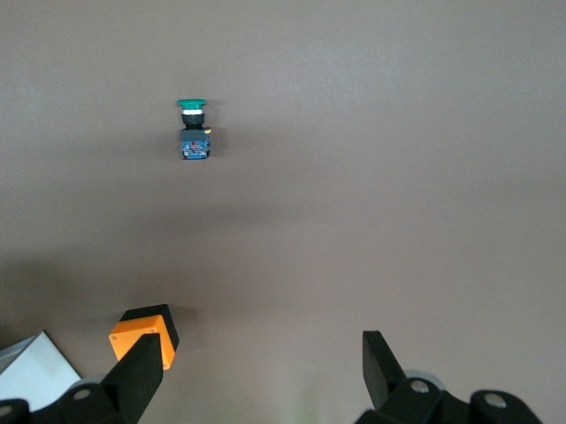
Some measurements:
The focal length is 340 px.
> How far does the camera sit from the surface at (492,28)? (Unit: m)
Around 0.451 m
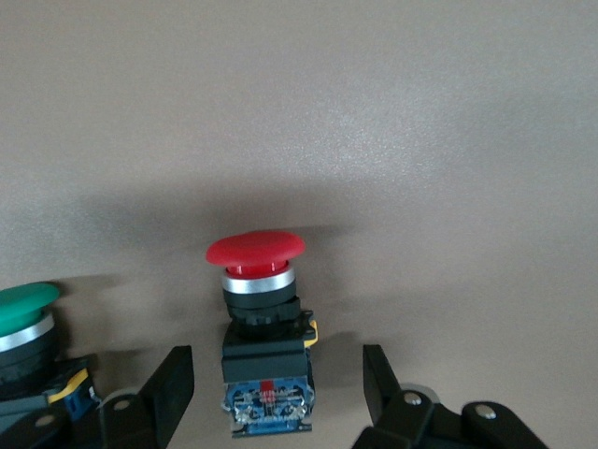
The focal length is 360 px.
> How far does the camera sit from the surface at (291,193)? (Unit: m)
Around 0.162 m
